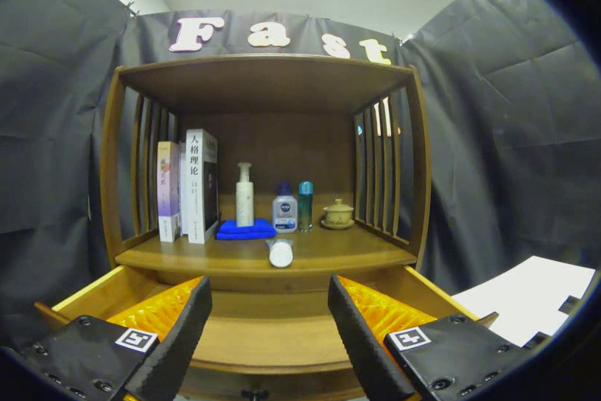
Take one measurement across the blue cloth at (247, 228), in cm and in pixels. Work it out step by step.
Physical span ≈ 12.5 cm
Opposite edges: (218, 230), (273, 227)
Span in pixels = √((273 − 218)² + (230 − 227)²) = 55 px
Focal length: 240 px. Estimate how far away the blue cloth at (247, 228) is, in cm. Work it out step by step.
Depth = focal length × physical span / span in pixels = 240 × 12.5 / 55 = 54.5 cm
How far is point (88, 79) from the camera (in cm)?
78.8
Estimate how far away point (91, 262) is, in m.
0.698
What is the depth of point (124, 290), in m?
0.325
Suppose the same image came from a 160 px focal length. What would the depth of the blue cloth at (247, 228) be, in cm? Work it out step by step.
Depth = focal length × physical span / span in pixels = 160 × 12.5 / 55 = 36.4 cm
